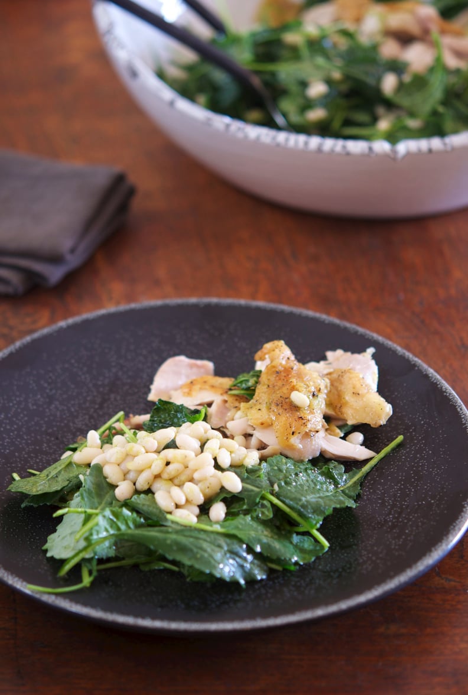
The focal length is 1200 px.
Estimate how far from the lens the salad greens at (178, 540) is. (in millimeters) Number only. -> 586
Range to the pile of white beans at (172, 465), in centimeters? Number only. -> 61
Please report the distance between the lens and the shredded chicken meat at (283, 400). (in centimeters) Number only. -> 66
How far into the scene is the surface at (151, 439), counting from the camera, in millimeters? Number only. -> 632
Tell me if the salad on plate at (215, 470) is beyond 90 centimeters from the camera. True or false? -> false
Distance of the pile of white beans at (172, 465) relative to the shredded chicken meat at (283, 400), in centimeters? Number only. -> 8
